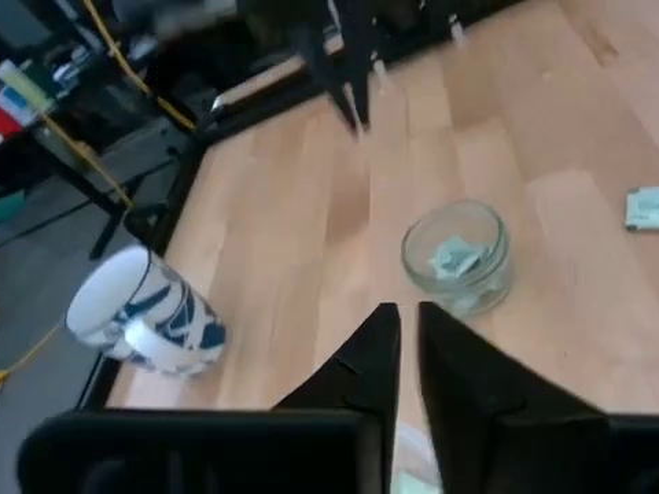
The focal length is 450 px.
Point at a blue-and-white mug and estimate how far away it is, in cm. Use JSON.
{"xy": [140, 316], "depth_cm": 32.7}
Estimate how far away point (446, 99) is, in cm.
48.6
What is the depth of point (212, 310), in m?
0.412
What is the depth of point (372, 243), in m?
0.400
